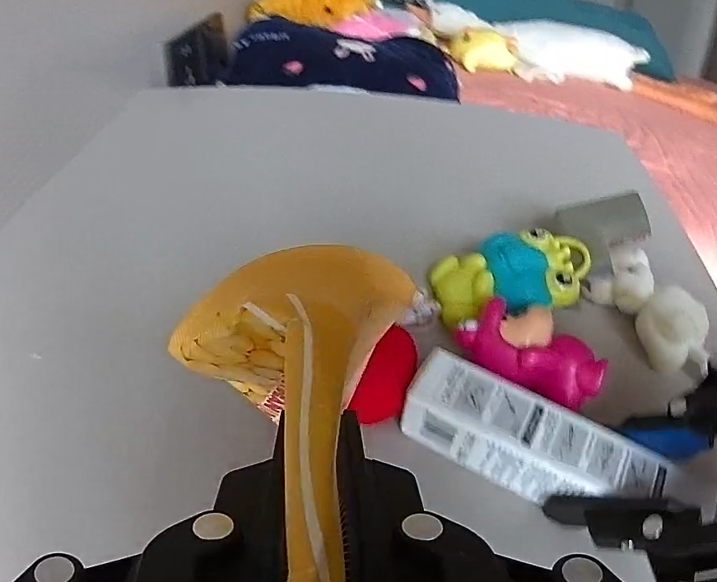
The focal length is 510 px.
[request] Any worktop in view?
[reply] yes
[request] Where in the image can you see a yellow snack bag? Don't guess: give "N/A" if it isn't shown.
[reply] (310, 316)
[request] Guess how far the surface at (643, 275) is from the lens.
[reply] Estimated at 25.0 centimetres.
